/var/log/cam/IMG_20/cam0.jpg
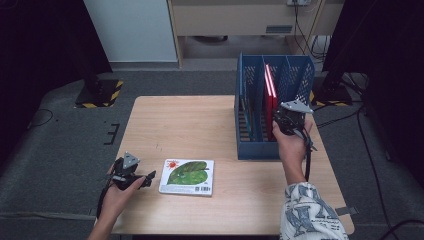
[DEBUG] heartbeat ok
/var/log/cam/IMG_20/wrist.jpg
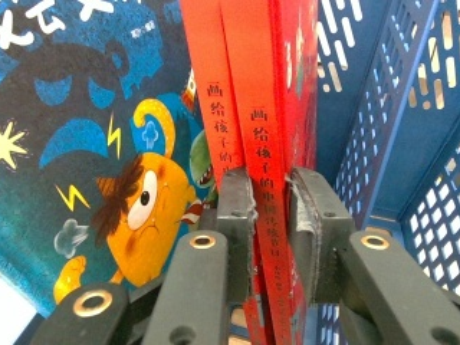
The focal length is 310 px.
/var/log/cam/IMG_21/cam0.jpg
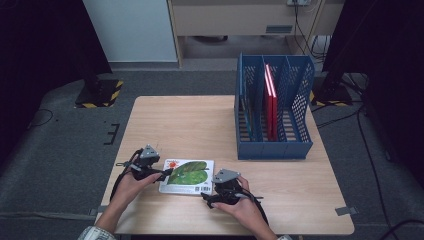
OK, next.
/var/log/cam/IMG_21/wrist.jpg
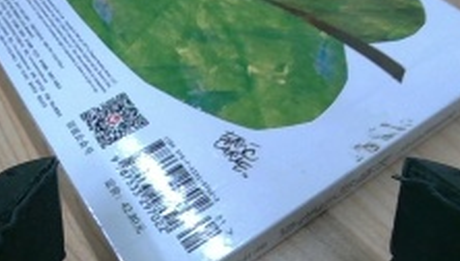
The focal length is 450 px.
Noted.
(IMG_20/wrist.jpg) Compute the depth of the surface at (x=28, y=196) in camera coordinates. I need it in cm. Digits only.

11.8

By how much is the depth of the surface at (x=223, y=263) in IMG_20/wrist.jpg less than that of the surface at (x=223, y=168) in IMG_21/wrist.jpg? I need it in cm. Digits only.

5.2

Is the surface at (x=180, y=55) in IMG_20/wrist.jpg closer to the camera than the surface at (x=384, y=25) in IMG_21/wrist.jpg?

no

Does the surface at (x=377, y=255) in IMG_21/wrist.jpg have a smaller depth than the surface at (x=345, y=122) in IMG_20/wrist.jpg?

yes

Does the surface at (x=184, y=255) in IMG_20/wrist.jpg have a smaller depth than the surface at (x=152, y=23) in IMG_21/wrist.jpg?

yes

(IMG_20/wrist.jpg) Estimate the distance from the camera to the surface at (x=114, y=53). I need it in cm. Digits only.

15.2

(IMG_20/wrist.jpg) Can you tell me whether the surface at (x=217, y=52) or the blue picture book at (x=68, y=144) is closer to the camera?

surface at (x=217, y=52)

